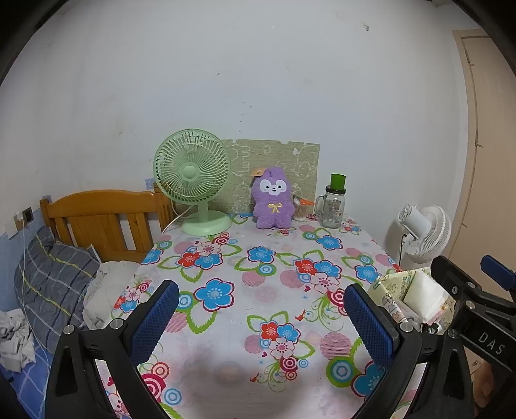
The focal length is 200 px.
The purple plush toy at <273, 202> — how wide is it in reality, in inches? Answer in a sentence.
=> Side to side, the width of the purple plush toy at <273, 202> is about 5.0 inches.
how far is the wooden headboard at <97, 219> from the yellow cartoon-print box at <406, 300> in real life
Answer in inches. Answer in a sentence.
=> The estimated distance from the wooden headboard at <97, 219> to the yellow cartoon-print box at <406, 300> is 44.3 inches.
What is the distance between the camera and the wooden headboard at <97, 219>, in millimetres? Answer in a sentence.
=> From the viewpoint of this photo, the wooden headboard at <97, 219> is 694 millimetres away.
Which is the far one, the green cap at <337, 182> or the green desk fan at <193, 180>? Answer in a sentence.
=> Seen from the camera, of the green cap at <337, 182> and the green desk fan at <193, 180> the further one is the green cap.
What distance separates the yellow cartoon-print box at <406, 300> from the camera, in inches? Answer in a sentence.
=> Looking through the camera, the yellow cartoon-print box at <406, 300> is about 10.9 inches away.
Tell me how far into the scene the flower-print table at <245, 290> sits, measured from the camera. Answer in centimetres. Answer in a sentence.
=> From the lens, the flower-print table at <245, 290> is about 39.5 centimetres away.
